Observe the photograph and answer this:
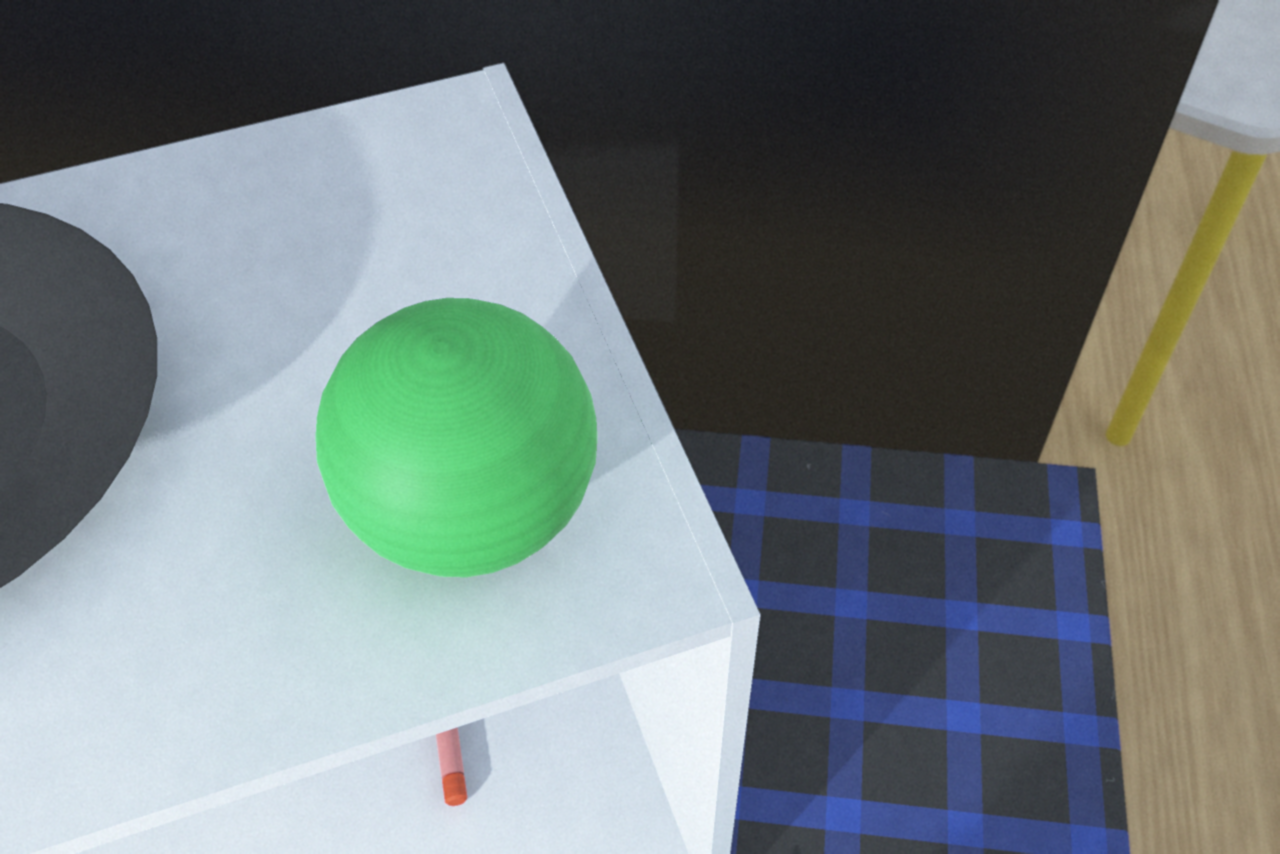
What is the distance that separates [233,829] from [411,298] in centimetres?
24.8

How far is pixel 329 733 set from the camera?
31.8cm

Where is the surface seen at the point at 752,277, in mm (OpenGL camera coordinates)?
(58, 78, -710)

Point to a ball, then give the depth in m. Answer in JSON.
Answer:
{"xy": [456, 437], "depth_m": 0.294}

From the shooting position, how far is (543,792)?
533 mm

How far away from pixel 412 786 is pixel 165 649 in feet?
0.73

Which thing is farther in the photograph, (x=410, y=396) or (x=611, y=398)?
(x=611, y=398)

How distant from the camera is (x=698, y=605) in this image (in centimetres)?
33.7

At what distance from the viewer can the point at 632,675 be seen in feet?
1.73

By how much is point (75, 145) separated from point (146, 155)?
0.29 m

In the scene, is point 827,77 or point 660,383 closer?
point 827,77

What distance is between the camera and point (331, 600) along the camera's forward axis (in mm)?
339

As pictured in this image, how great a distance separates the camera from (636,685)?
1.722 ft

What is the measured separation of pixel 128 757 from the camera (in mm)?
315

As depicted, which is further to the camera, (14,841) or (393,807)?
(393,807)

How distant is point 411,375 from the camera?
11.70 inches

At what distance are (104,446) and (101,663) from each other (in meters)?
0.06

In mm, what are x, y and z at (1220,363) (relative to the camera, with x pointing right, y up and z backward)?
(679, 74, -1596)
